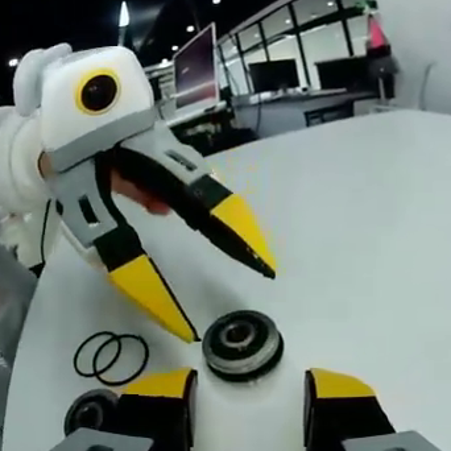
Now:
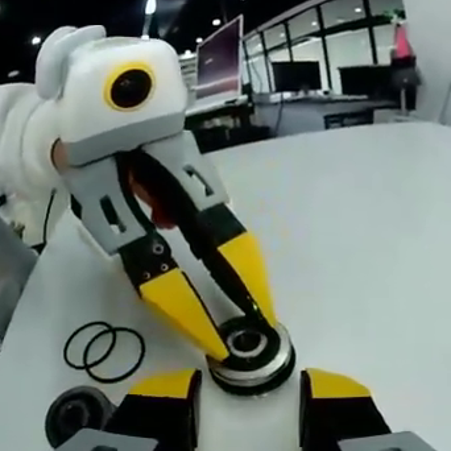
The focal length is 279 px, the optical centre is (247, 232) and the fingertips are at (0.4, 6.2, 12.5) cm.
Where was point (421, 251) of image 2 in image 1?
[403, 237]
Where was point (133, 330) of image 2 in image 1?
[136, 336]
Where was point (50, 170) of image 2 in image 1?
[39, 181]
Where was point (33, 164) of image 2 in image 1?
[23, 178]
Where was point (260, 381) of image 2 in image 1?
[252, 368]
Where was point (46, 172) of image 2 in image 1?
[36, 183]
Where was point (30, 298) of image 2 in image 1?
[36, 316]
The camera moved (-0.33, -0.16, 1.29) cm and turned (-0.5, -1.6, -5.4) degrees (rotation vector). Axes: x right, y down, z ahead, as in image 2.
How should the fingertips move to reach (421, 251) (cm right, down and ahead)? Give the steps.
In image 1: (403, 237)
Lens distortion: too large to triangulate
Estimated depth ≈ 19.8 cm
Right of the camera ≈ 14.3 cm
Down from the camera ≈ 1.5 cm
From the fingertips = (right, down, depth) − fingertips = (14.3, 1.5, 19.8) − (0.4, 6.2, 12.5) = (13.9, -4.7, 7.3) cm
Between the fingers? no
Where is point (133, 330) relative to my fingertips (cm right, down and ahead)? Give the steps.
In image 1: (136, 336)
Lens distortion: too large to triangulate
Estimated depth ≈ 16.5 cm
Right of the camera ≈ -7.5 cm
Down from the camera ≈ 6.4 cm
From the fingertips = (right, down, depth) − fingertips = (-7.5, 6.4, 16.5) − (0.4, 6.2, 12.5) = (-7.9, 0.2, 4.0) cm
Between the fingers? no
